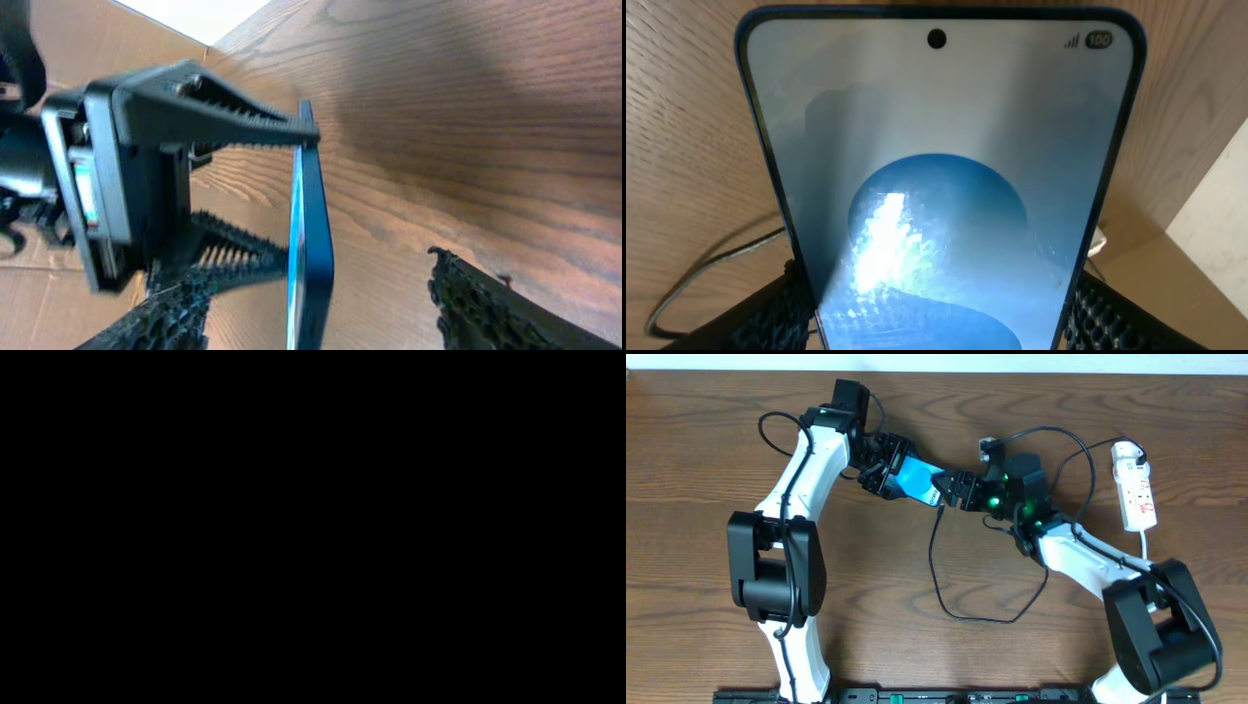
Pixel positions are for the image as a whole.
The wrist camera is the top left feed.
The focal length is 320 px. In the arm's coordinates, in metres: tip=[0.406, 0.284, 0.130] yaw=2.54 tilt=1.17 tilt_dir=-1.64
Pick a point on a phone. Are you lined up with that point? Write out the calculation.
Phone: pixel (311, 233)
Spot straight below the gripper: (499, 313)
Error right in the picture ≈ 0.016 m (measured in the arm's xy plane; from this camera angle, the point appears left of the landing spot)
Error up in the picture ≈ 0.011 m
Picture right, in the arm's axes = (cos(yaw), sin(yaw)) = (cos(2.54), sin(2.54)) = (-0.824, 0.566)
Picture up, in the arm's axes = (-sin(yaw), cos(yaw)) = (-0.566, -0.824)
Move = error right · picture right + error up · picture up = 0.016 · (-0.824, 0.566) + 0.011 · (-0.566, -0.824) = (-0.019, 0.000) m
Goal = tip + move = (0.406, 0.284) + (-0.019, 0.000) = (0.387, 0.284) m
Distance to move = √((-0.019)² + 0.000²) = 0.019 m
Lined up (within 0.02 m)? 0.019 < 0.02, so yes
